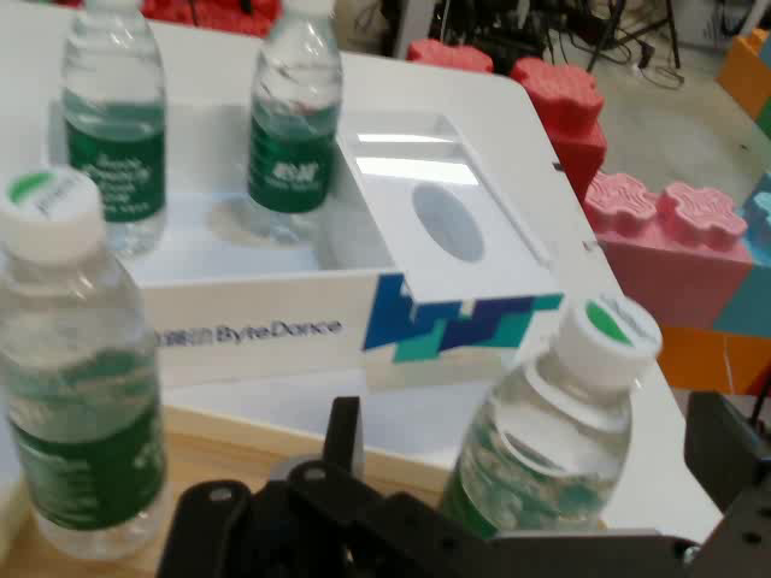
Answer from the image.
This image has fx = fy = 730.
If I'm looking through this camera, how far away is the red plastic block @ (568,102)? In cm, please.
Around 96.7 cm
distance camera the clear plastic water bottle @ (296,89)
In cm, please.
Around 46.1 cm
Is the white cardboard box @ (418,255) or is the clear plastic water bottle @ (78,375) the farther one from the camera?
The white cardboard box
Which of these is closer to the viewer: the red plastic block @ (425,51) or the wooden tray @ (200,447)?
The wooden tray
